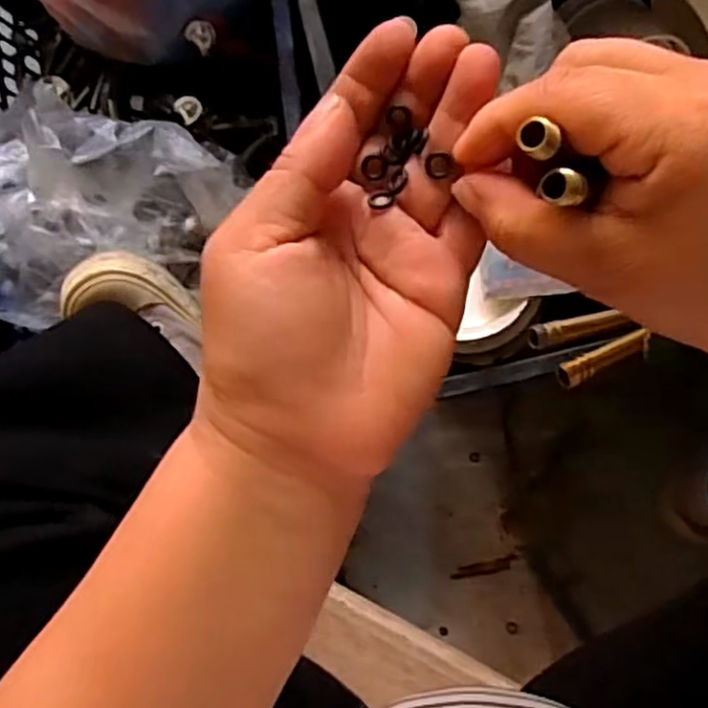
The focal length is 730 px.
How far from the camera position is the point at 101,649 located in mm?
219

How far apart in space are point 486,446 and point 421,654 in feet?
0.998

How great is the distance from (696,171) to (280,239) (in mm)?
111

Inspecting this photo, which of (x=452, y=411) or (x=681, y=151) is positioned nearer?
(x=681, y=151)

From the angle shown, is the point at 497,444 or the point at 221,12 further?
the point at 497,444

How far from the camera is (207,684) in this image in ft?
0.707

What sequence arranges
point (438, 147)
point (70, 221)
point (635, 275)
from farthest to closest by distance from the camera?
point (70, 221)
point (438, 147)
point (635, 275)

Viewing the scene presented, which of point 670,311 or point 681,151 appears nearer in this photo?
point 681,151

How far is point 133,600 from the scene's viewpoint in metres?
0.219

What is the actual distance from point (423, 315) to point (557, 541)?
0.613 meters

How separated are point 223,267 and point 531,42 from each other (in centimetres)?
37.1

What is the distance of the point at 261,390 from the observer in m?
0.208

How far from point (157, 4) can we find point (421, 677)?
623mm

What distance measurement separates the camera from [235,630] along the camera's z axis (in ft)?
0.705

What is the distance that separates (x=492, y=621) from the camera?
2.538 ft

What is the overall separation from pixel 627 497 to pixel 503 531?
0.134m

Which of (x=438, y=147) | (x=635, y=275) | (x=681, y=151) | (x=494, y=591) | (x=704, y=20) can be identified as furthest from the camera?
(x=494, y=591)

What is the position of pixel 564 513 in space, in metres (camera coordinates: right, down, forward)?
(0.225, 0.169, 0.770)

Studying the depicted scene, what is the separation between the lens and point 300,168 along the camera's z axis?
8.14 inches

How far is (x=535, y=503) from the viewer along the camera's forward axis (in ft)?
2.548

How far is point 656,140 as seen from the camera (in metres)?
0.177

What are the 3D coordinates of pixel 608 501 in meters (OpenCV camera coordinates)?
(0.266, 0.154, 0.751)

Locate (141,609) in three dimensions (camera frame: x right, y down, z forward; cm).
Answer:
(-6.1, 7.4, 21.8)
